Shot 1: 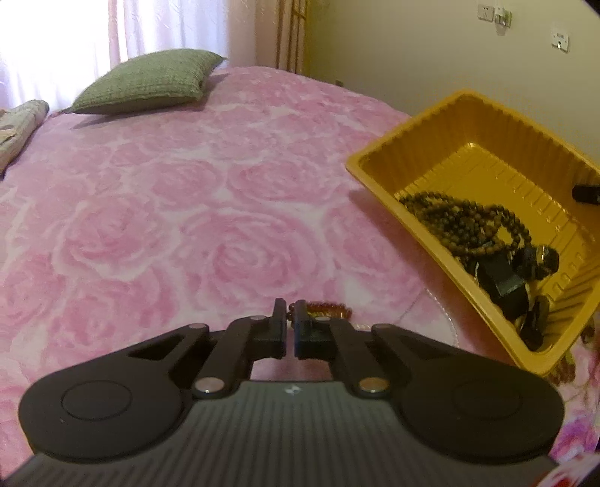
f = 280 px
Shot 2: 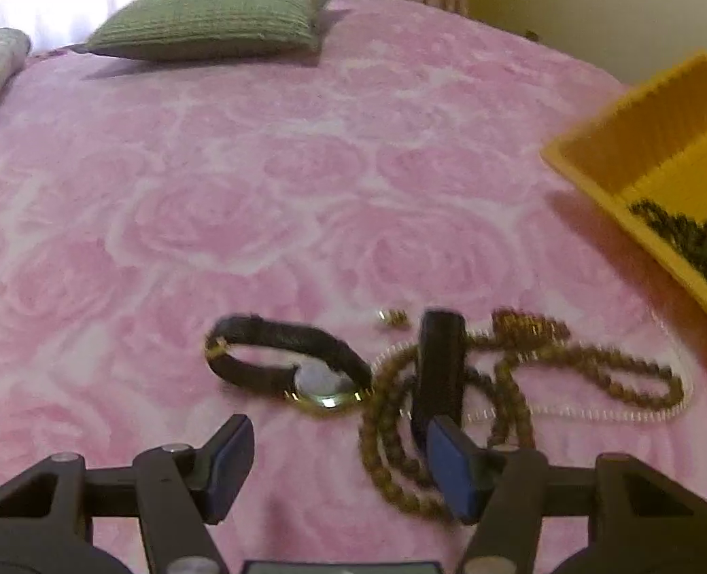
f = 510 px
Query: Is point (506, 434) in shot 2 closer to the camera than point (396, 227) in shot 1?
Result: yes
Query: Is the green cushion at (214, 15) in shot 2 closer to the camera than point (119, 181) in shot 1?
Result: no
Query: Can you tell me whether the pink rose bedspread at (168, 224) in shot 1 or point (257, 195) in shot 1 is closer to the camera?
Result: the pink rose bedspread at (168, 224) in shot 1
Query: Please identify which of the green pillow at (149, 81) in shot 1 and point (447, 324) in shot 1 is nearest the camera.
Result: point (447, 324) in shot 1
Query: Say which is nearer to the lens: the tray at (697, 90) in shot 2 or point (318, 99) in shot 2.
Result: the tray at (697, 90) in shot 2
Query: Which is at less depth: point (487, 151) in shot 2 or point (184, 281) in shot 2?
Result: point (184, 281) in shot 2
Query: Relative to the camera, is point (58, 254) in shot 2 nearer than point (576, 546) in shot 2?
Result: no
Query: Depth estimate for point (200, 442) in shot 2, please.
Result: about 202 millimeters
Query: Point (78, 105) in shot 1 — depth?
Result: about 530 millimeters
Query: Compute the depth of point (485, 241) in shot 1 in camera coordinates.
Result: about 202 millimeters
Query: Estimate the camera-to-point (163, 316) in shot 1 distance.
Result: about 178 millimeters
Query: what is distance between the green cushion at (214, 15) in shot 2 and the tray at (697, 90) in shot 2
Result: about 680 millimeters
